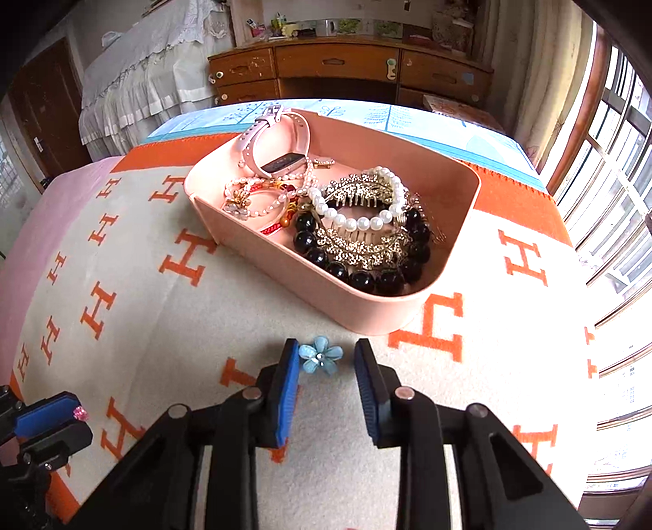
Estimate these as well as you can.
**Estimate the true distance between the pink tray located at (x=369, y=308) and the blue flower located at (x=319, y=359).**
~4.3cm

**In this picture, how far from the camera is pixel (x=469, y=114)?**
~53.1cm

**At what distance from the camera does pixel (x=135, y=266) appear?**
~16.8cm

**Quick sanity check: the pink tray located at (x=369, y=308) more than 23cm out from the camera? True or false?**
false

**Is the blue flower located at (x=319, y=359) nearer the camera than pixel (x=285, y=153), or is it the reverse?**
the blue flower located at (x=319, y=359)

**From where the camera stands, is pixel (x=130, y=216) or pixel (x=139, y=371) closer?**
pixel (x=139, y=371)

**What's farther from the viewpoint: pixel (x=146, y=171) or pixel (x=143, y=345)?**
pixel (x=146, y=171)

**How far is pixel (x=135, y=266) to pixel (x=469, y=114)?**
~84.5cm

